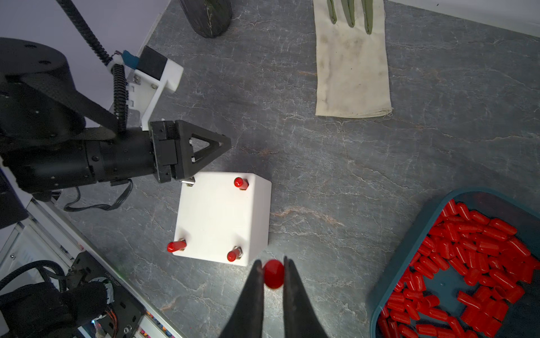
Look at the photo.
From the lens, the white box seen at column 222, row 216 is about 25.0 centimetres away.
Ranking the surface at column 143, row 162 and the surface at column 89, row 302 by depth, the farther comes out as the surface at column 89, row 302.
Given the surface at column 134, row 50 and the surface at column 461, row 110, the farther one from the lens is the surface at column 134, row 50.
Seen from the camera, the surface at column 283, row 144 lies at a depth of 36.5 centimetres.
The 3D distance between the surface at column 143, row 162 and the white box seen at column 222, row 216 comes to 11.0 centimetres.
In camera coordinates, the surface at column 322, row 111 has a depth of 34.9 centimetres.
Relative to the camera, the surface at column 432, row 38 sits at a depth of 34.2 centimetres.
